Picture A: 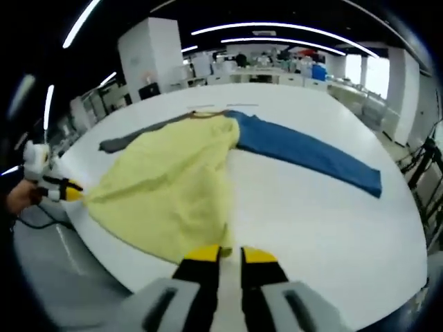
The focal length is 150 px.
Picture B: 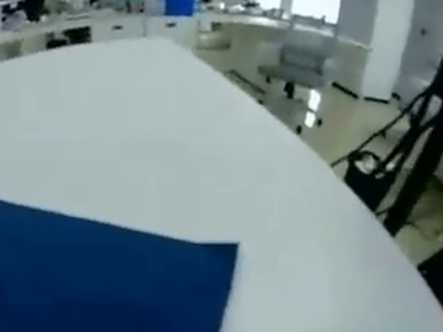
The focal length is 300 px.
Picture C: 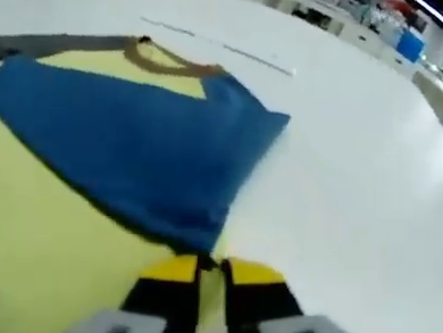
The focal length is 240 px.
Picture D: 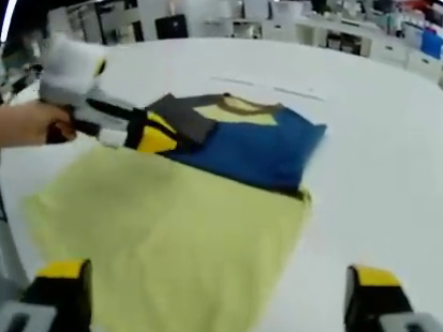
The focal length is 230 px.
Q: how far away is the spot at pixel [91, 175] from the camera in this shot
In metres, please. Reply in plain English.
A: Somewhere near 0.307m.
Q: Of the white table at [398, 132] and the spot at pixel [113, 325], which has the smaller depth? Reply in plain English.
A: Should be the spot at pixel [113, 325].
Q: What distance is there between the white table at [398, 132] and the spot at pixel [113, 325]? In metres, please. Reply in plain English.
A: Around 0.516m.
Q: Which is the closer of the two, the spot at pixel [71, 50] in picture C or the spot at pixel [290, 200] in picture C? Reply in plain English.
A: The nearer one is the spot at pixel [290, 200] in picture C.
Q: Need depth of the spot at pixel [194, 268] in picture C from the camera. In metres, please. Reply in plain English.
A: 0.096m or so.
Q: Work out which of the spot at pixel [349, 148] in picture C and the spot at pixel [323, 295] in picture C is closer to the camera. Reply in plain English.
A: The spot at pixel [323, 295] in picture C is closer to the camera.
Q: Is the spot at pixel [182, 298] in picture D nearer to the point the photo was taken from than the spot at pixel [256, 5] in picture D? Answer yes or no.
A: Yes
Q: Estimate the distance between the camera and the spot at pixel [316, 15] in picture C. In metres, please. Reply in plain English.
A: Depth: 3.888m.
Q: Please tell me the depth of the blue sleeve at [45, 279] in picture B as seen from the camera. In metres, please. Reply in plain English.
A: 0.129m, roughly.
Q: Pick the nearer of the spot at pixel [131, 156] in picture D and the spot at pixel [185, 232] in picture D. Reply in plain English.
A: That's the spot at pixel [185, 232] in picture D.
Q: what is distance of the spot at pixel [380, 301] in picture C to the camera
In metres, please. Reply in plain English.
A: Maybe 0.125m.
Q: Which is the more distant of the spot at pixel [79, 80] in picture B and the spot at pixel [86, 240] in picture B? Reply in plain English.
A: Looks like the spot at pixel [79, 80] in picture B.
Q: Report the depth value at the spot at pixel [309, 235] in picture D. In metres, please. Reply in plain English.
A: Close to 0.211m.
